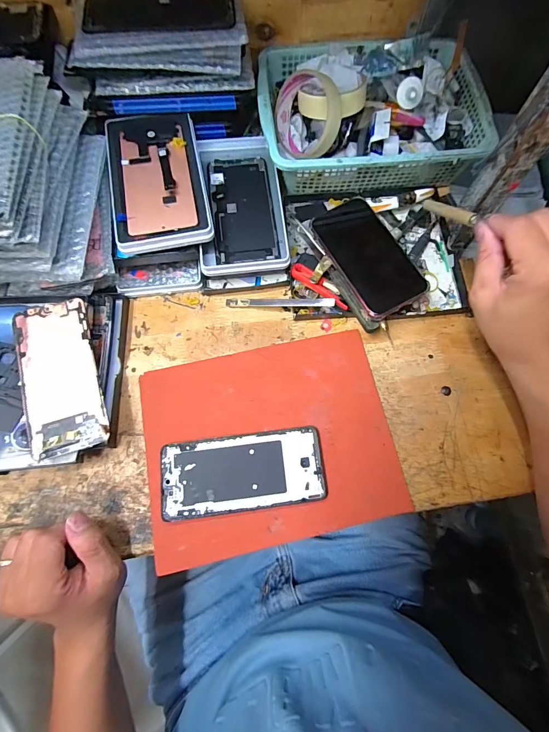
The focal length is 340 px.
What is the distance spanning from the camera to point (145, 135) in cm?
39.0

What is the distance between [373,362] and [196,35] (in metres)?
0.37

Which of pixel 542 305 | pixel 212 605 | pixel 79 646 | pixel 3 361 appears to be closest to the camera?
pixel 542 305

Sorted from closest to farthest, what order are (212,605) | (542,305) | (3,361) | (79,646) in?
(542,305)
(79,646)
(3,361)
(212,605)

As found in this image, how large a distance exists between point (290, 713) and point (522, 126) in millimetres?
524

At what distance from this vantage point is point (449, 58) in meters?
0.42

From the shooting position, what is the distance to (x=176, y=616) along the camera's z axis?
444 millimetres

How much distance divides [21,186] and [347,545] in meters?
0.53

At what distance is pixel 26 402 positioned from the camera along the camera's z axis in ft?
1.09

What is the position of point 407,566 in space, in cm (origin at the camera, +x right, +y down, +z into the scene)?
(18.4, 27.7, 45.5)

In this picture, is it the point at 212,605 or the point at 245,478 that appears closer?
the point at 245,478

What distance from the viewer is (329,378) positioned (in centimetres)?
37.0

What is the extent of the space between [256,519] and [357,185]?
1.321 ft

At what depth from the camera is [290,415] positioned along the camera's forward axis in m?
0.36

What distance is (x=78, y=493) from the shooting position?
0.35 meters

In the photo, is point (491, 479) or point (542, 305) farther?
point (491, 479)

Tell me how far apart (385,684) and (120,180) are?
20.74 inches

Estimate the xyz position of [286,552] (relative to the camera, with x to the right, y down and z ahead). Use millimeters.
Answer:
(18, 259, 469)

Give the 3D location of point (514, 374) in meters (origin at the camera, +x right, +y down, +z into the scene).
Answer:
(0.202, 0.008, 0.274)

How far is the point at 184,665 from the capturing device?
41.4 cm

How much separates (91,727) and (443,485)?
38.3cm

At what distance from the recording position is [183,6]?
1.148 ft

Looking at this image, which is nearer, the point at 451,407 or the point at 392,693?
the point at 392,693
